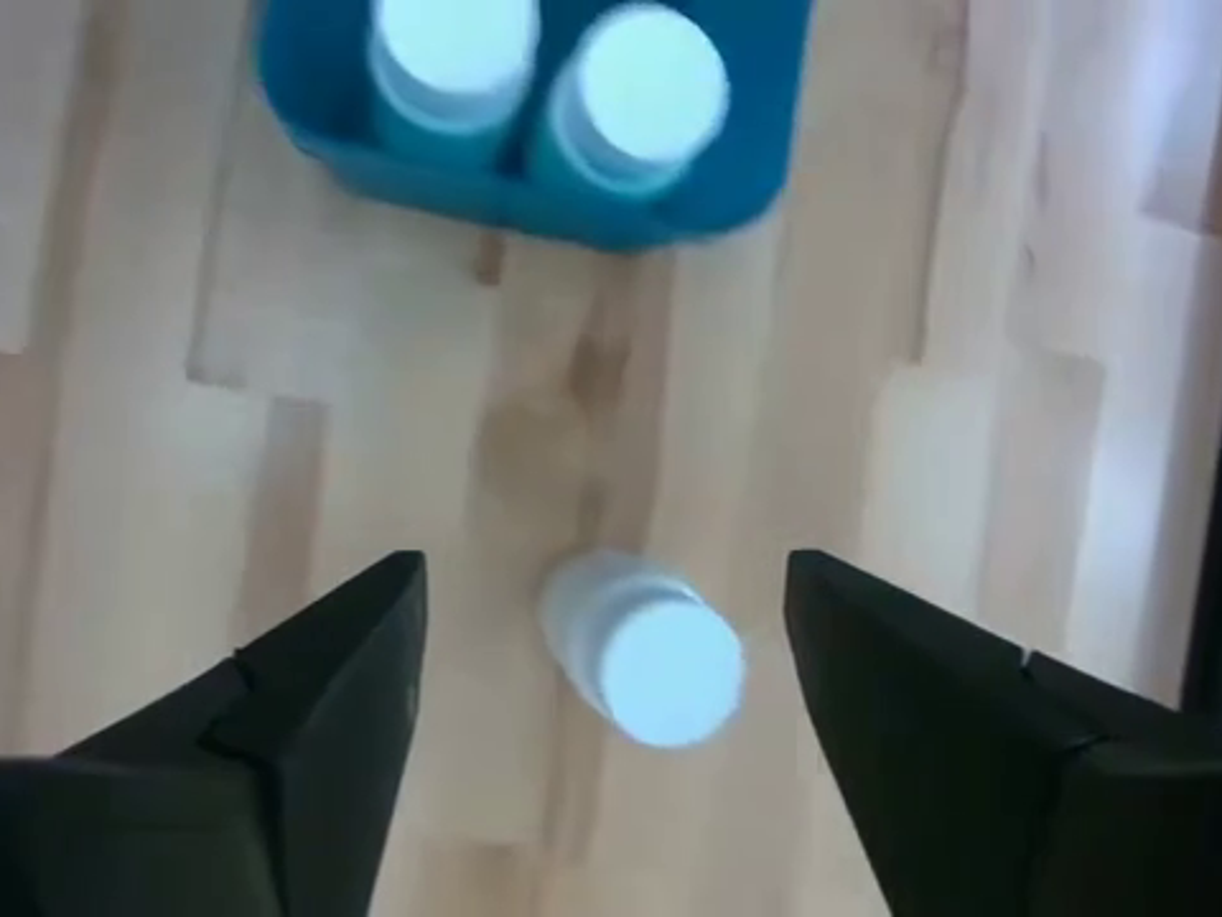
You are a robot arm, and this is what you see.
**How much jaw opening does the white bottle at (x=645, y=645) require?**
3.6 centimeters

